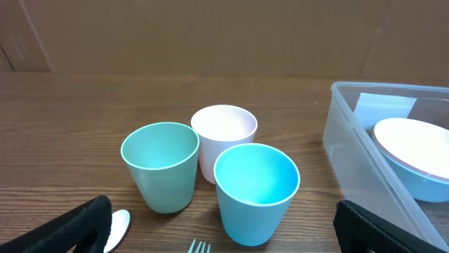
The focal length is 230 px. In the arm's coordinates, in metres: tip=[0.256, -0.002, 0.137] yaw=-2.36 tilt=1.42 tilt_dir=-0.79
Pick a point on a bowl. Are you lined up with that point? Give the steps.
Bowl: pixel (414, 158)
Going straight down, the gripper lands: below the image
Gap right in the image ≈ 0.224 m
Gap up in the image ≈ 0.137 m
Image right, in the arm's axes = (cos(yaw), sin(yaw)) = (cos(-2.36), sin(-2.36)) = (-0.710, -0.704)
Image up, in the arm's axes = (-sin(yaw), cos(yaw)) = (0.704, -0.710)
Move = gap right · image right + gap up · image up = 0.224 · (-0.710, -0.704) + 0.137 · (0.704, -0.710) = (-0.063, -0.255) m
New position = tip + move = (0.256, -0.002) + (-0.063, -0.255) = (0.193, -0.257) m
Length of the move = √((-0.063)² + (-0.255)²) = 0.263 m
Lined up (within 0.02 m)? 0.263 ≥ 0.02, so no
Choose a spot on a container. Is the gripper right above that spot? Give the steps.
Container: pixel (351, 148)
Going straight down, the gripper lands: below the image
Gap right in the image ≈ 0.151 m
Gap up in the image ≈ 0.147 m
Image right, in the arm's axes = (cos(yaw), sin(yaw)) = (cos(-2.36), sin(-2.36)) = (-0.710, -0.704)
Image up, in the arm's axes = (-sin(yaw), cos(yaw)) = (0.704, -0.710)
Move = gap right · image right + gap up · image up = 0.151 · (-0.710, -0.704) + 0.147 · (0.704, -0.710) = (-0.004, -0.211) m
New position = tip + move = (0.256, -0.002) + (-0.004, -0.211) = (0.252, -0.213) m
Length of the move = √((-0.004)² + (-0.211)²) = 0.211 m
Lined up (within 0.02 m)? 0.211 ≥ 0.02, so no
